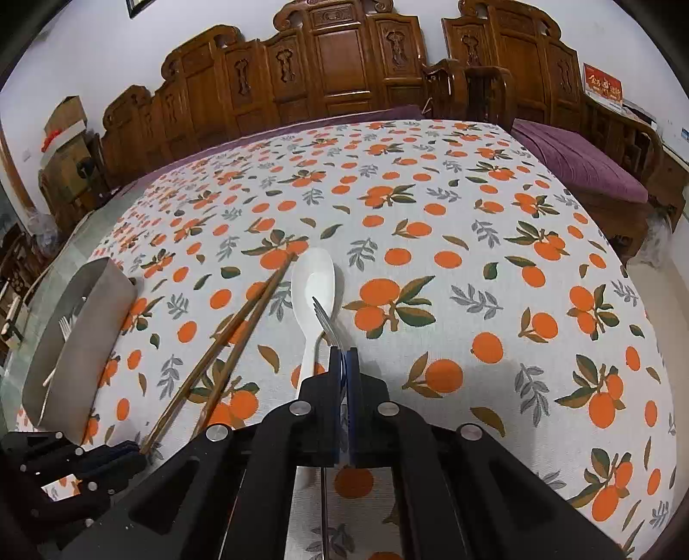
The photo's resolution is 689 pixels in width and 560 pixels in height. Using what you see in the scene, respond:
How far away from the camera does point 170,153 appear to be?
3.723 ft

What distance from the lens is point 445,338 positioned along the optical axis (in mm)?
151

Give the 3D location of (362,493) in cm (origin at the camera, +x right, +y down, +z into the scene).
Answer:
(1.0, 10.1, 10.4)

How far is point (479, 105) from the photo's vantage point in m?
0.559

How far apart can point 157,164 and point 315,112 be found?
40.55 inches

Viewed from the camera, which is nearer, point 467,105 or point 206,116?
point 467,105

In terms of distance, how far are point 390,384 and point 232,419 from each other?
9.8 centimetres

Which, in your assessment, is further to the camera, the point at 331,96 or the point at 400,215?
the point at 331,96

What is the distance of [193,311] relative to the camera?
0.203 m

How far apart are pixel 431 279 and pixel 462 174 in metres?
0.179

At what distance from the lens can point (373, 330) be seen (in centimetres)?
16.5

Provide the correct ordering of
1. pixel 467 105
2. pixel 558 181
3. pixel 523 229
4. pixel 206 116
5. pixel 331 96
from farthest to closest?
pixel 206 116, pixel 331 96, pixel 467 105, pixel 558 181, pixel 523 229

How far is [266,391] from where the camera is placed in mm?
148

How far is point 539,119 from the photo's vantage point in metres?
0.744

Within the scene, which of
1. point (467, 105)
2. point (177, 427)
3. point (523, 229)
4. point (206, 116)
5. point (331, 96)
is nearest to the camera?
point (177, 427)

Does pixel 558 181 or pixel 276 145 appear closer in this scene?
pixel 558 181

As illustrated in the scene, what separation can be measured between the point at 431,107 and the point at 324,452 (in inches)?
38.49

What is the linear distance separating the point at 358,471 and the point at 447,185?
0.913ft

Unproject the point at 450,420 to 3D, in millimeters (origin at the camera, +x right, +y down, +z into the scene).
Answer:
(57, 69, 120)

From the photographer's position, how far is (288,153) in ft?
1.327

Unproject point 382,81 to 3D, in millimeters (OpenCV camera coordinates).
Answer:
(161, -861, 835)

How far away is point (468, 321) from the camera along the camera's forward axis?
15.6 cm

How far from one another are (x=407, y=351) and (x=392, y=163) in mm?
259
